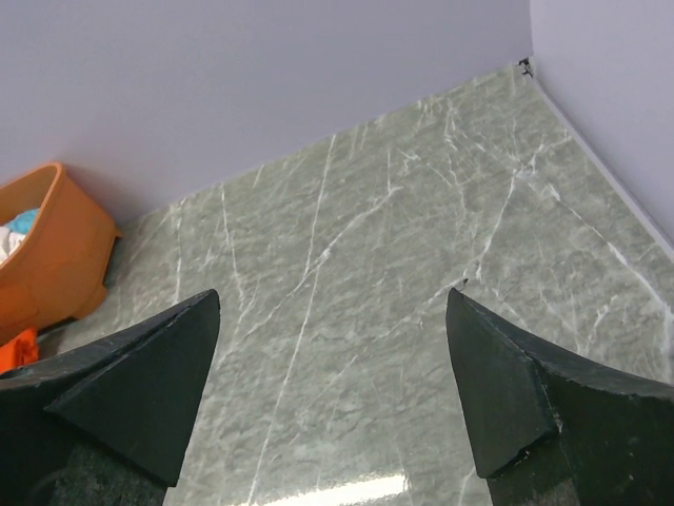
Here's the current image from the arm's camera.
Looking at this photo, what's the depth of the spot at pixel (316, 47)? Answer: 0.650 m, roughly.
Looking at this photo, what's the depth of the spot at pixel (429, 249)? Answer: 0.534 m, roughly.
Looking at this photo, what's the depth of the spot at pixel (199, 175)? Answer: 0.808 m, roughly.
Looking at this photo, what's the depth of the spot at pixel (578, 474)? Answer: 0.067 m, roughly.
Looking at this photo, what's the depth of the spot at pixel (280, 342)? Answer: 0.538 m, roughly.
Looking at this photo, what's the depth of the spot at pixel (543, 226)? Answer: 0.491 m, roughly.
